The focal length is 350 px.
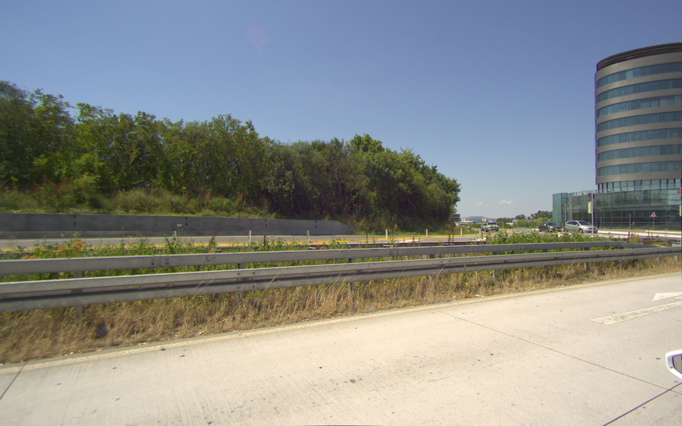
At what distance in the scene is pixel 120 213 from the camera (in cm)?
1793

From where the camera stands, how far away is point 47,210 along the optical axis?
16477 mm

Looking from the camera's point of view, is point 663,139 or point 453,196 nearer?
point 453,196

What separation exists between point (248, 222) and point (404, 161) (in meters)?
25.9

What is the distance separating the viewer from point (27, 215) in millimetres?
15815

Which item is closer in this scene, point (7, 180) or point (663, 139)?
point (7, 180)

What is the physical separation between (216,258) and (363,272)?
244cm

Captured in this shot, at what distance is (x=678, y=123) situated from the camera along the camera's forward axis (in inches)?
3044

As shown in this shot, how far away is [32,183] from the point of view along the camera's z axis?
17.7 m

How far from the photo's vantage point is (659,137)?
7828cm

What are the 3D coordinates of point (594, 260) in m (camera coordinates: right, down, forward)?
(7.87, 1.35, 10.96)

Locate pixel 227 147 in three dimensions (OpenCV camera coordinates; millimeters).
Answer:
(-8384, -4699, 25250)

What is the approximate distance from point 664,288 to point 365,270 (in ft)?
23.0

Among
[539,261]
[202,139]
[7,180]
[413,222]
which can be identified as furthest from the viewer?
[413,222]

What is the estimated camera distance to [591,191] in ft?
123

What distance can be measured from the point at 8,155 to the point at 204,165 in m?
10.0

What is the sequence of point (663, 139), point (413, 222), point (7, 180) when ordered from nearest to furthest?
point (7, 180)
point (413, 222)
point (663, 139)

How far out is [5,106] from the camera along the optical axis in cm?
1689

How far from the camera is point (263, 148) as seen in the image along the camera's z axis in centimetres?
2668

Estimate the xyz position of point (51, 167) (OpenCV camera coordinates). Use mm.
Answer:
(-15006, -2400, 17970)

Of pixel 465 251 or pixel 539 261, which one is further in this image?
pixel 539 261

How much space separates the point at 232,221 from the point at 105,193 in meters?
6.83

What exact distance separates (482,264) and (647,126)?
326 feet
